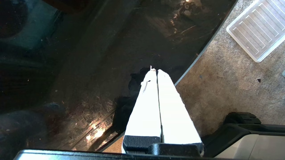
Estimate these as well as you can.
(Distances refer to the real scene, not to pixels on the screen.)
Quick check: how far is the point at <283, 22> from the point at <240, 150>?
555 mm

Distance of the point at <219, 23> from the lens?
131 mm

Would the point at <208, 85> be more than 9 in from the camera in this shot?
yes

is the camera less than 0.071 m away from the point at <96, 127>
no

